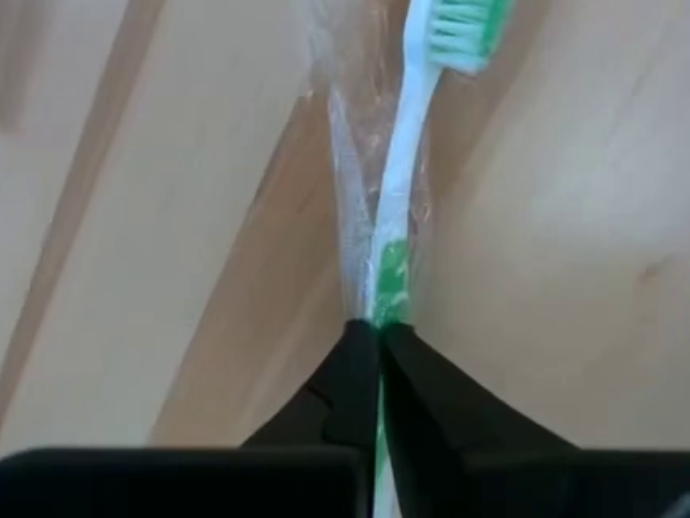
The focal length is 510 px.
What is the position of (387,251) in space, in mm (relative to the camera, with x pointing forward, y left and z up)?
(105, -9, 1)

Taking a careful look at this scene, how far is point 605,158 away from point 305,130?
0.191 feet

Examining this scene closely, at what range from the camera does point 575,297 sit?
0.337 ft

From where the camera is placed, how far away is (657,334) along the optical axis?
0.104 m

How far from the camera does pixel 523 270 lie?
102mm

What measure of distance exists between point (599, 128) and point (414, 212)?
0.038m

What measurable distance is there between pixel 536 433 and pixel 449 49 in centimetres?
6.7

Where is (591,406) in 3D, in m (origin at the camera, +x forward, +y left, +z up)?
(0.107, -0.051, -0.031)

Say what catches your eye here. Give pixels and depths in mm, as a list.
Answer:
- green toothbrush [397,207]: 103 mm

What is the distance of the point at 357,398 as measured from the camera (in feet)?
0.233

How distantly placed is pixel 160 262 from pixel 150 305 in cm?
1.0

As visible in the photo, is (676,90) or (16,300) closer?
(676,90)

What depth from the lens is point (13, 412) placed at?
123 mm

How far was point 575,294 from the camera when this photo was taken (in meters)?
0.103

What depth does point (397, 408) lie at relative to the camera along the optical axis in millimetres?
85

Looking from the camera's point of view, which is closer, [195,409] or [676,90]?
[676,90]

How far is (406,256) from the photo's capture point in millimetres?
105
